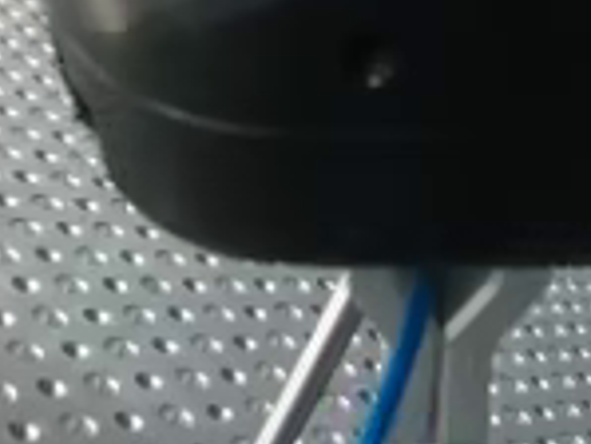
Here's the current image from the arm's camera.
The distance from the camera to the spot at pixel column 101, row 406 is 29 centimeters.
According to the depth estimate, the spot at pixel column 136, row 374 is 31 centimeters from the camera.
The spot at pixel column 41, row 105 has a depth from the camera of 43 centimeters.
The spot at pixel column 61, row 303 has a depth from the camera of 32 centimeters.
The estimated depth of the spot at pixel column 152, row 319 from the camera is 34 centimeters.
